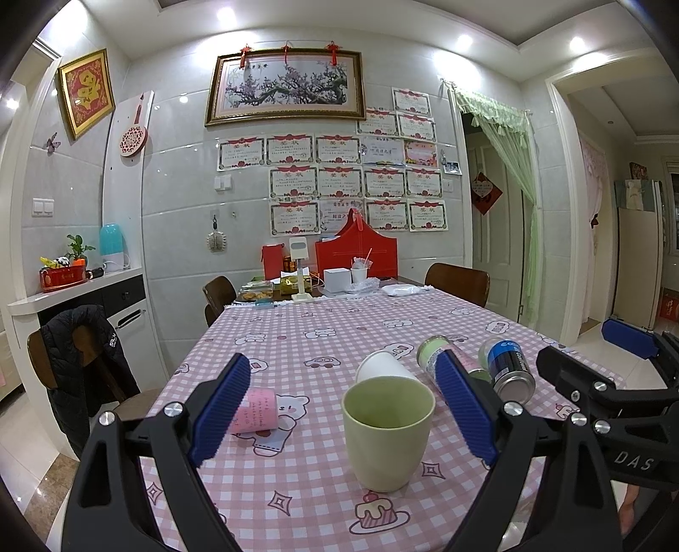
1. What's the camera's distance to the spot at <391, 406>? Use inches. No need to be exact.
Estimated at 9 inches.
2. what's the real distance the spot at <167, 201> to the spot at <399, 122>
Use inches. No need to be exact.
Straight line: 58 inches.
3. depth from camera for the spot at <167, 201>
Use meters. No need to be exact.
Estimated at 1.22 meters.
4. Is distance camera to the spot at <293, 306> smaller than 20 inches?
No
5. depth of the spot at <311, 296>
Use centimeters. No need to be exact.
Estimated at 101 centimeters.
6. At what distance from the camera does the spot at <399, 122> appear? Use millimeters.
Approximately 1396 millimeters.
